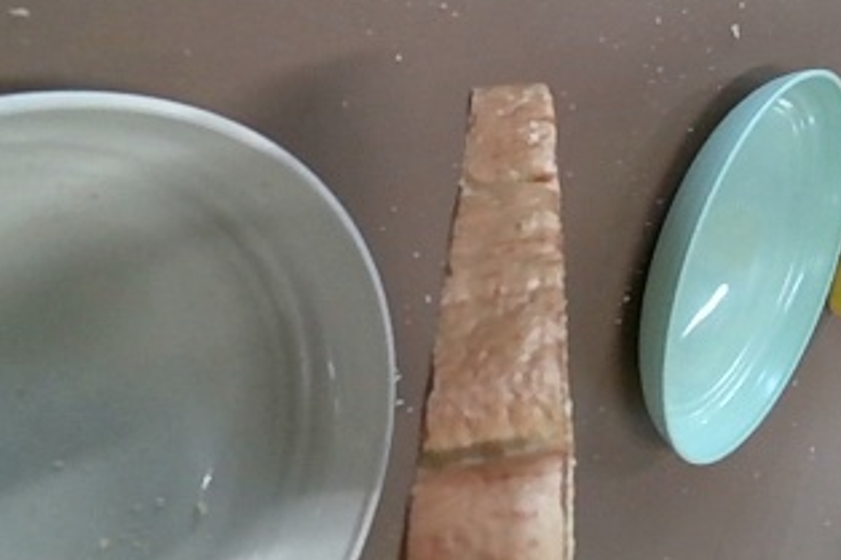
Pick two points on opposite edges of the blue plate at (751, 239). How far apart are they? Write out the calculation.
Actual size: about 19.1 cm
Opposite edges: (680, 455), (808, 71)
Apparent size = sqrt((808 - 680)^2 + (455 - 71)^2) = 405 px
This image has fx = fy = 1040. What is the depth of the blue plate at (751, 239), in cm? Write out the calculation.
Depth = focal length * actual size / apparent size = 1040 * 19.1 / 405 = 49.0 cm
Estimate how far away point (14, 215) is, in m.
0.203
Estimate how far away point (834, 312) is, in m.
0.697
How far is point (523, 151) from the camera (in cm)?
17.4
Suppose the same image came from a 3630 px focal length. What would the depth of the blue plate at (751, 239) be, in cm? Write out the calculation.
Depth = focal length * actual size / apparent size = 3630 * 19.1 / 405 = 171.2 cm
